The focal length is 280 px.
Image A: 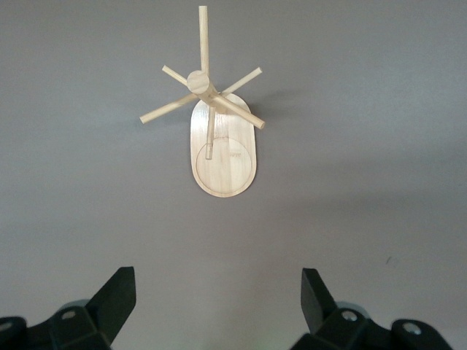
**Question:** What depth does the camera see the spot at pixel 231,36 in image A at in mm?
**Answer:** 574 millimeters

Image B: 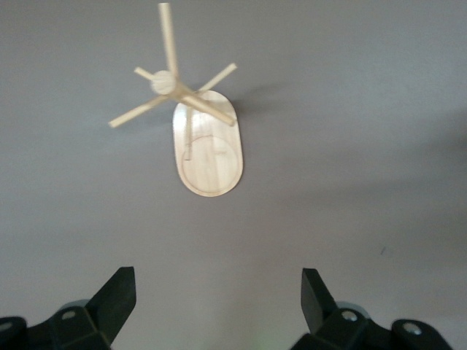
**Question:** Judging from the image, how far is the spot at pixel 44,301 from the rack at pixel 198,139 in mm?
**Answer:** 535 millimeters

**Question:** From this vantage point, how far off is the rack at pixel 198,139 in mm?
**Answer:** 583 millimeters

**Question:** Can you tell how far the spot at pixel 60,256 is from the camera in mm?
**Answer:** 646 millimeters

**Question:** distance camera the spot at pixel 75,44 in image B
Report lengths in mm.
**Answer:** 572 millimeters

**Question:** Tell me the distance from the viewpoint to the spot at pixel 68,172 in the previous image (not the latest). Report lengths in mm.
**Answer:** 625 millimeters

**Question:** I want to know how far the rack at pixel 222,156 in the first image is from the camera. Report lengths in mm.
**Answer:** 598 millimeters

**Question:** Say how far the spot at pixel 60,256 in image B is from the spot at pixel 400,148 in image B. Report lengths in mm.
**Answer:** 788 millimeters

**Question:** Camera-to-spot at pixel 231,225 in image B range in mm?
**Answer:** 623 millimeters

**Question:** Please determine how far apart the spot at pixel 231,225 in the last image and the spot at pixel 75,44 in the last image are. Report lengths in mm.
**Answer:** 498 millimeters

